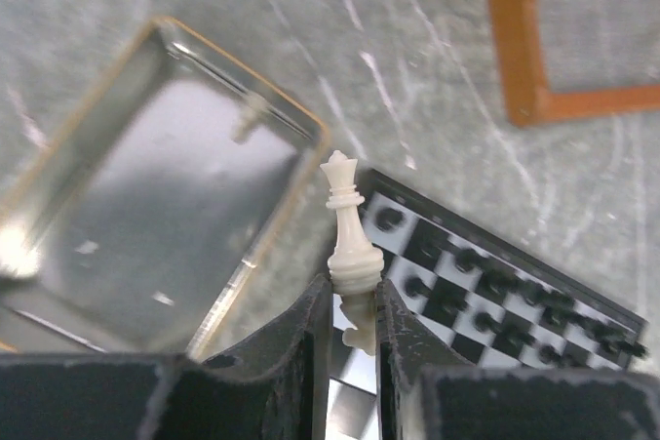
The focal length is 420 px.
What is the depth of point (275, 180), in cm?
29.0
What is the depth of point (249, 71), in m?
0.259
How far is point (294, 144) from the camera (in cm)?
29.4
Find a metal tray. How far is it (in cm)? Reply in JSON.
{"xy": [112, 260], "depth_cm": 26.1}
